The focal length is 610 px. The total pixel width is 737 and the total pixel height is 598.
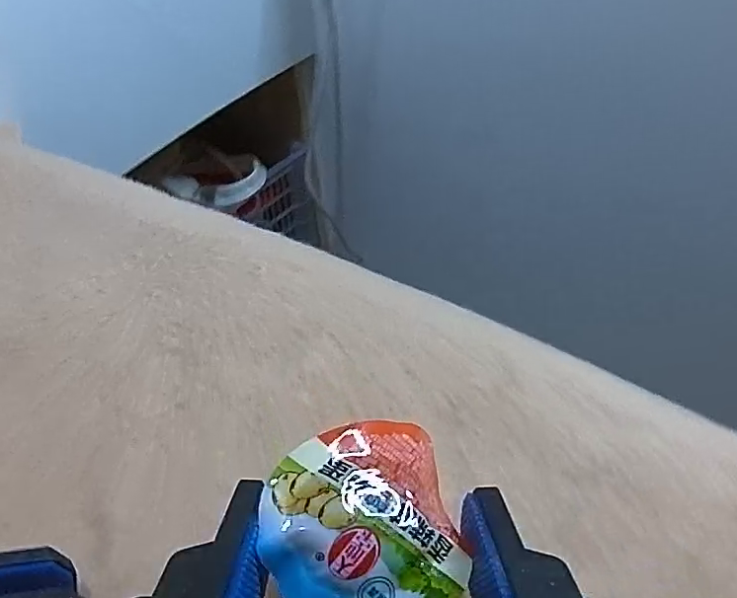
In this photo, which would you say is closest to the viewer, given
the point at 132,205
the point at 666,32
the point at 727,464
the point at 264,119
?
the point at 727,464

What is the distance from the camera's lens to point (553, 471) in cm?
14.4

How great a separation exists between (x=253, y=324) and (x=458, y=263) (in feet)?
1.94

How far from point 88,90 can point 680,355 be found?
656 mm

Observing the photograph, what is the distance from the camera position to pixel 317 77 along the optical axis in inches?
27.90

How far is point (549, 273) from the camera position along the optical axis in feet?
2.21

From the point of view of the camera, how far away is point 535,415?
6.18 inches

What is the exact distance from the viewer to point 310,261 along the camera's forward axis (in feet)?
0.69

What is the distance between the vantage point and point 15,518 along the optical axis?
0.14 metres

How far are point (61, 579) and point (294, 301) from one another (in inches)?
4.38

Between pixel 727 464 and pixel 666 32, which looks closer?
pixel 727 464

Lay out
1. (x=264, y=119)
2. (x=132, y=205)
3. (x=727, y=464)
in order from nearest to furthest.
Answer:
(x=727, y=464)
(x=132, y=205)
(x=264, y=119)

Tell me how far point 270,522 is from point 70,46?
1.560 feet

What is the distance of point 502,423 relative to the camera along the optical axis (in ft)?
0.51

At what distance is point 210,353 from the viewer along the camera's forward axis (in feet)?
0.59

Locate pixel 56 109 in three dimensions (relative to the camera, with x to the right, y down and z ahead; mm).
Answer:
(-261, -165, 449)

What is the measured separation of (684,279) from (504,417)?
0.50 metres

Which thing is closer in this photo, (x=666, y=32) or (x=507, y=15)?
(x=666, y=32)

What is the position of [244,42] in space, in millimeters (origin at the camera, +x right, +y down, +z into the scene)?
(-130, -275, 600)

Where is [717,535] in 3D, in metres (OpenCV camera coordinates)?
(0.088, 0.057, 0.126)

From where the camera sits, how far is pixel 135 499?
0.483ft

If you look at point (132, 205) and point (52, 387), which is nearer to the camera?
point (52, 387)

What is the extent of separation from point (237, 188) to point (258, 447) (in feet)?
1.97
